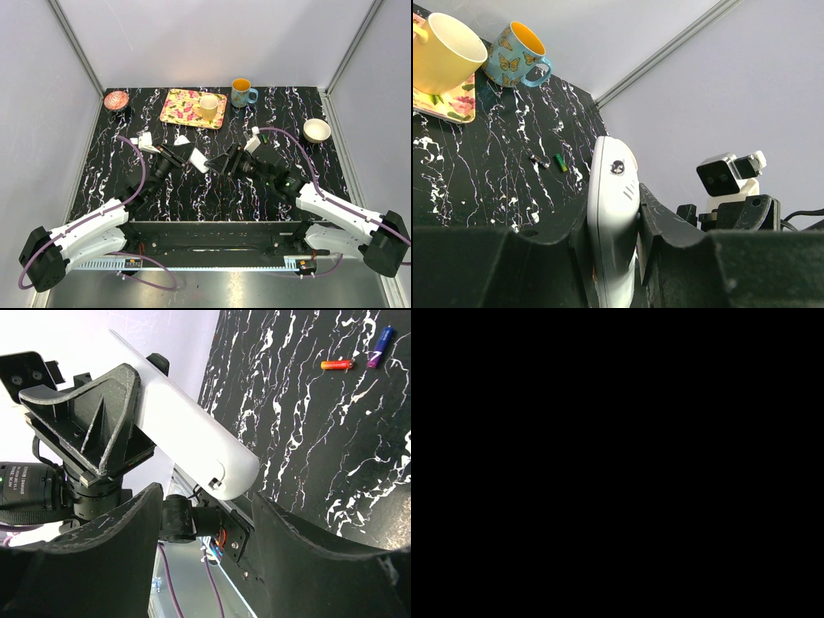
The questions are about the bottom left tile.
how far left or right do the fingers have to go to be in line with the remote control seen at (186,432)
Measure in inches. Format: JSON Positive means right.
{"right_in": -0.4}
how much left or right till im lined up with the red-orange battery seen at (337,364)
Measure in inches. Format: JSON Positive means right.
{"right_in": 6.8}
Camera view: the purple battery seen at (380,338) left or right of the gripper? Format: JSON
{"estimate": "right"}
